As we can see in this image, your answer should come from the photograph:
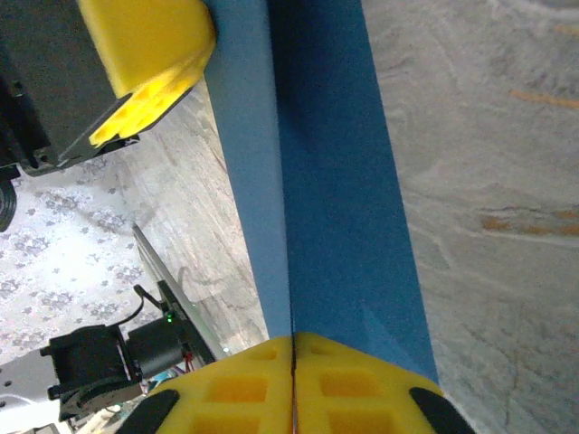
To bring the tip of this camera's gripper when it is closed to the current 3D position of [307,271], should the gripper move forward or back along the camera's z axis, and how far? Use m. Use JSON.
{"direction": "forward", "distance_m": 0.020}

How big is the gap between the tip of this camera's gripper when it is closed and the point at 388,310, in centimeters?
2.7

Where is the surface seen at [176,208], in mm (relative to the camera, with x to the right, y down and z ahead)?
(-91, -7, 281)

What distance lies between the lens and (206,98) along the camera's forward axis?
0.156 meters

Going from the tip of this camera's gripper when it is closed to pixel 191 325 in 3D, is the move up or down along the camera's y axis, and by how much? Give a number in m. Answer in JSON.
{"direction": "down", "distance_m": 0.093}

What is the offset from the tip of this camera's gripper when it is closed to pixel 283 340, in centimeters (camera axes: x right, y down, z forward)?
(-0.3, -0.5, -0.8)

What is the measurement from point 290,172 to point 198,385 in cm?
6.4

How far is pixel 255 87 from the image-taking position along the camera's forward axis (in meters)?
0.111

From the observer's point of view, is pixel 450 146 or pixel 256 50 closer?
pixel 450 146

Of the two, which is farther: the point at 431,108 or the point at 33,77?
the point at 33,77

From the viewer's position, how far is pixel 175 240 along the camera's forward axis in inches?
13.20

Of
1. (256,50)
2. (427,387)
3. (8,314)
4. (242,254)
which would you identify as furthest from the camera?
(8,314)

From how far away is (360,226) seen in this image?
0.092 meters

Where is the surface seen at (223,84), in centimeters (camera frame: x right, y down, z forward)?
(-2.5, -4.9, 13.1)

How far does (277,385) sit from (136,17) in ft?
0.357

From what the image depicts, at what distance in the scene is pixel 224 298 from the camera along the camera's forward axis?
0.242 meters

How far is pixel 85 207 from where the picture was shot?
0.634 metres

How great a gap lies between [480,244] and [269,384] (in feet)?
0.156

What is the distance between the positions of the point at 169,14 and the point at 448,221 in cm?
10.2

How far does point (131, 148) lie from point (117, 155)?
16.1 centimetres

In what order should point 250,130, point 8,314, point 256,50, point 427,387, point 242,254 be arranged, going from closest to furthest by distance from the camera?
point 427,387 → point 256,50 → point 250,130 → point 242,254 → point 8,314

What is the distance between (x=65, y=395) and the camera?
0.348 m

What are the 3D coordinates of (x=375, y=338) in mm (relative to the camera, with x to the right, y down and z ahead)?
(25, 35, 102)

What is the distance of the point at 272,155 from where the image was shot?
0.380 ft

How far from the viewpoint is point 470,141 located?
6.1 cm

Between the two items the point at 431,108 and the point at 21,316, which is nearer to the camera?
the point at 431,108

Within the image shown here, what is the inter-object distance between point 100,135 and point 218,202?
7.2 centimetres
